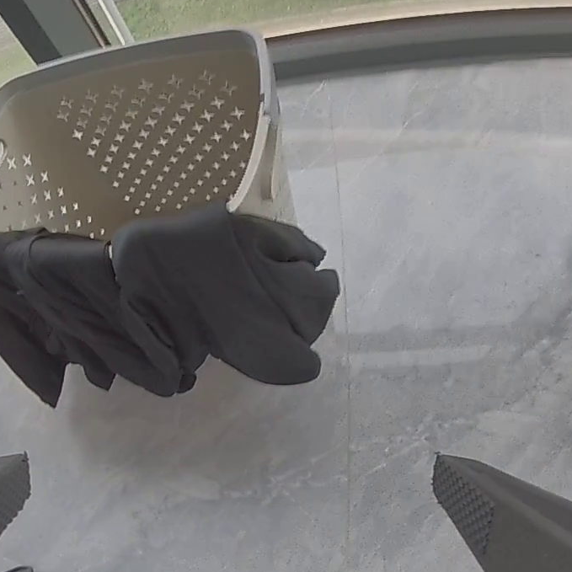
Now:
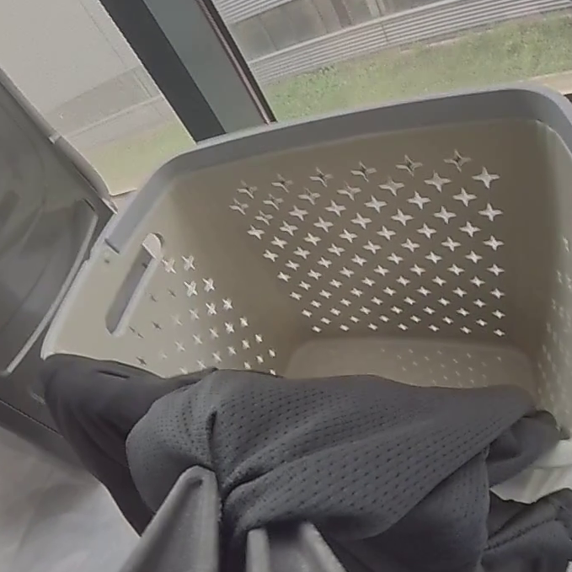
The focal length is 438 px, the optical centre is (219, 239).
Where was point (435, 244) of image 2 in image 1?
[205, 138]
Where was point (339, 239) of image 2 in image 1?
[139, 137]
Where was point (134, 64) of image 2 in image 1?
out of view
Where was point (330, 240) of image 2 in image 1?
[132, 138]
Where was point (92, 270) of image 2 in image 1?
out of view
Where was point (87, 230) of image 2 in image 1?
out of view
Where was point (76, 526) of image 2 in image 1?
out of view
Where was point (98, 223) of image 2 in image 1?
out of view
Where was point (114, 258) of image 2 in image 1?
out of view
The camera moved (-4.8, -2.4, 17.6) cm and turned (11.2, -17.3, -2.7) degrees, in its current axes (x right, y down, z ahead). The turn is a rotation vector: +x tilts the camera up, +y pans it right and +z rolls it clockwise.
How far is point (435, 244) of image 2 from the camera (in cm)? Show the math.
Same point in image 1: (205, 138)
Lens distortion: too large to triangulate
Estimated depth ~ 39.9 cm
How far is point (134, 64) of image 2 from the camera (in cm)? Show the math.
Same point in image 1: out of view, so can't triangulate
Estimated depth ~ 82.2 cm
